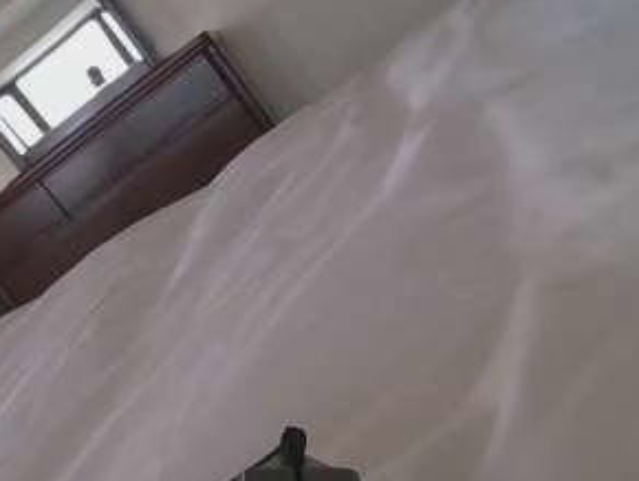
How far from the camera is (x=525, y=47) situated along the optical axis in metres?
0.621

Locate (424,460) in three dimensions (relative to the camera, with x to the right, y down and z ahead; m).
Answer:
(0.032, 0.069, 0.269)

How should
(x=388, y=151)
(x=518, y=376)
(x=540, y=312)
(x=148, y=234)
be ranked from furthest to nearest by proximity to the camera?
(x=148, y=234)
(x=388, y=151)
(x=540, y=312)
(x=518, y=376)

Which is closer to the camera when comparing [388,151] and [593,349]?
[593,349]

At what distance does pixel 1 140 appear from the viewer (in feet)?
10.754

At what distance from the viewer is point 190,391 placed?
44.5 cm

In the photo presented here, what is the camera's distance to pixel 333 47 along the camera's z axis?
10.938ft

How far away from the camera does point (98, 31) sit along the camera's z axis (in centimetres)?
324.6

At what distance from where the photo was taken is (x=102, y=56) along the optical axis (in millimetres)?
3265

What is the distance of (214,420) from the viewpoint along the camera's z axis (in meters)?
0.385

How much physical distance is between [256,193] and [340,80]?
8.231 ft

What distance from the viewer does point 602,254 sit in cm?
32.4

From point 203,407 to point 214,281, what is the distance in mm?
244

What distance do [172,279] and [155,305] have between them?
0.179ft

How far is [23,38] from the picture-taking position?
323.2 cm

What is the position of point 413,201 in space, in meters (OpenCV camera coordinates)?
(0.051, -0.021, 0.485)

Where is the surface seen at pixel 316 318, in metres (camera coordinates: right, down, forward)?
(-0.002, 0.038, 0.420)

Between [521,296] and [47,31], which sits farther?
[47,31]

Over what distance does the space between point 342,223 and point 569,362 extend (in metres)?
0.278

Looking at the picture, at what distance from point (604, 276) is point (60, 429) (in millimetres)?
374

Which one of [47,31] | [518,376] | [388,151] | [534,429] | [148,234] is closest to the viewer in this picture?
[534,429]

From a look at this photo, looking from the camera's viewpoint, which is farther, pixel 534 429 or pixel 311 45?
pixel 311 45

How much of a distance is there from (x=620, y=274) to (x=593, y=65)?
226 mm
